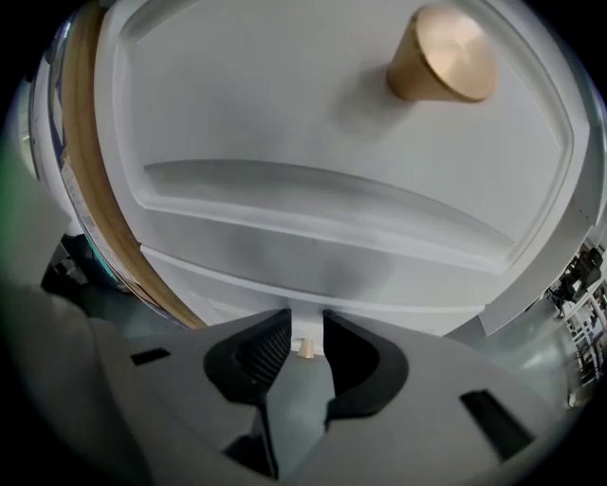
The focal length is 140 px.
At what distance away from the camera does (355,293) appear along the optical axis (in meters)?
0.083

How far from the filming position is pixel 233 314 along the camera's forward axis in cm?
14.2

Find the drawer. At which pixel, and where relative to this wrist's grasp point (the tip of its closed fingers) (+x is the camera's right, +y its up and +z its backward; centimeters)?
[313, 285], offset (1.0, 2.7, 2.4)

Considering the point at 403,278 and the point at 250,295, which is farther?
the point at 250,295

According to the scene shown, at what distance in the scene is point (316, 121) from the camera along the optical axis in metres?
0.035

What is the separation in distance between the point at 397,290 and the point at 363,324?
0.030m

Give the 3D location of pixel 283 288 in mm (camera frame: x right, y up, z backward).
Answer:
(-16, -30, -90)

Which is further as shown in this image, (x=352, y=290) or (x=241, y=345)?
(x=352, y=290)

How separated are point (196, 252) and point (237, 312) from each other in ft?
0.287

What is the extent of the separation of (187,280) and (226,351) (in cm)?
10.3

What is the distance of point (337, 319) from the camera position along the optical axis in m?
0.092

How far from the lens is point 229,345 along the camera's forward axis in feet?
0.179

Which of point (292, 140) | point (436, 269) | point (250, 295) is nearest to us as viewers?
point (292, 140)

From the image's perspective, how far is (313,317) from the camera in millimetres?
112

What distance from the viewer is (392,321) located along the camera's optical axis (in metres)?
0.112

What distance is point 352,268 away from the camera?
0.229 feet

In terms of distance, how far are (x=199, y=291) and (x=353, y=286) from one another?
0.147m

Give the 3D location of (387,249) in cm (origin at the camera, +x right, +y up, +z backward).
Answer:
(3.6, -0.4, -6.0)
